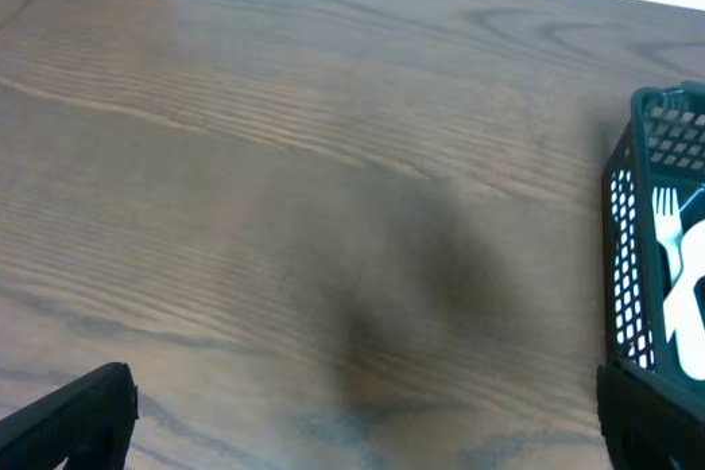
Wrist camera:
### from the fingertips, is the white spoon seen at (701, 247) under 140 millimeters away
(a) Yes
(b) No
b

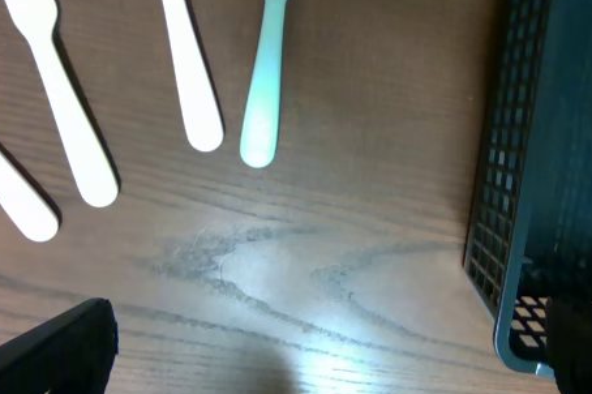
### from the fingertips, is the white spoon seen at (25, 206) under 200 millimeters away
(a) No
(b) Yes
a

